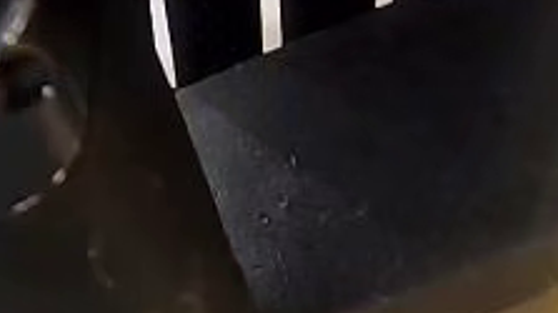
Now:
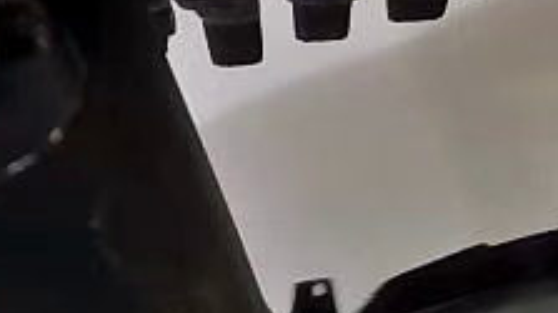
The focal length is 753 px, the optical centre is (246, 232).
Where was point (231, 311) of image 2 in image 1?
on the gripper
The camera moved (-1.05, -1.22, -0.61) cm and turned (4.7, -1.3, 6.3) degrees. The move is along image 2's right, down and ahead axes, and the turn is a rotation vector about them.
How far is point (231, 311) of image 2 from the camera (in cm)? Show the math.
Same point in image 1: it moves with the camera, so can't triangulate
Estimated depth ~ 6.2 cm
